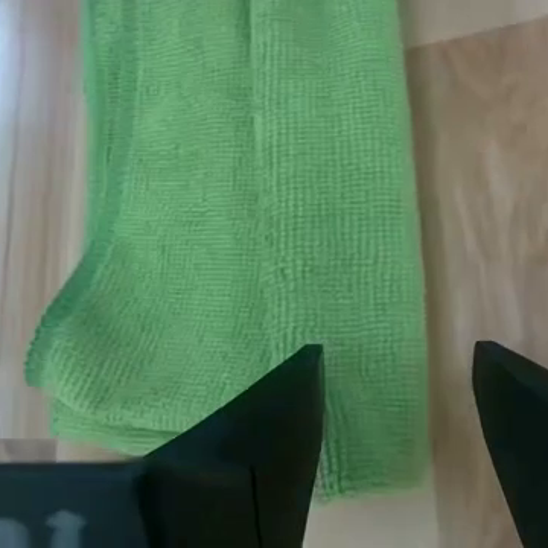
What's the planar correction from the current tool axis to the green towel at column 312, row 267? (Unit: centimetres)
left by 1.9 cm and up by 1.7 cm

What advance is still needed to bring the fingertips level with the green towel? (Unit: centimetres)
1.8 cm

